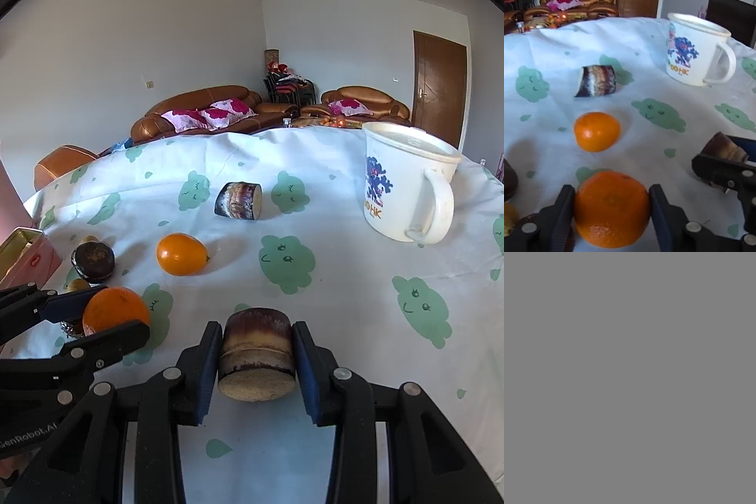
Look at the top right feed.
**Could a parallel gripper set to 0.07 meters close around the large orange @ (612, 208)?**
Yes.

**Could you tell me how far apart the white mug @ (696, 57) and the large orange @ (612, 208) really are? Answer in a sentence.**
The Euclidean distance from the white mug @ (696, 57) to the large orange @ (612, 208) measures 0.238 meters.

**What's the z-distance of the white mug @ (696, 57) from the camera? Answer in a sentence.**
Looking through the camera, the white mug @ (696, 57) is about 0.241 meters away.

